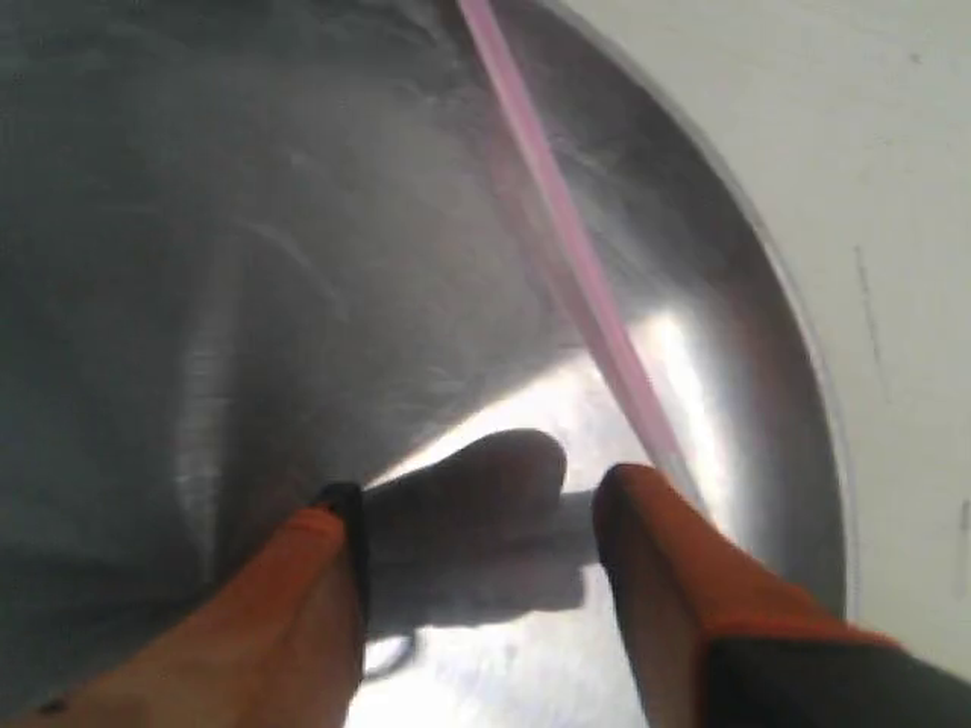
Does the direction the gripper faces take it within 2 centimetres of the thin pink stick @ x=554, y=213? Answer: No
What advance is still needed to bring the fingertips level with the plate @ x=228, y=228? Answer in a sentence. Answer: The forward offset of the plate @ x=228, y=228 from the gripper's fingertips along the tool axis is 4.2 centimetres.
alignment move for the plate @ x=228, y=228? Answer in a sentence. Answer: Lining the jaws up with the plate @ x=228, y=228 requires a translation of 4.8 centimetres left and 4.0 centimetres up.
How far to go forward till I'm level with the thin pink stick @ x=554, y=213? Answer in a sentence. Answer: The thin pink stick @ x=554, y=213 lies ahead of the gripper tips, along the gripper axis, by 5.7 centimetres.
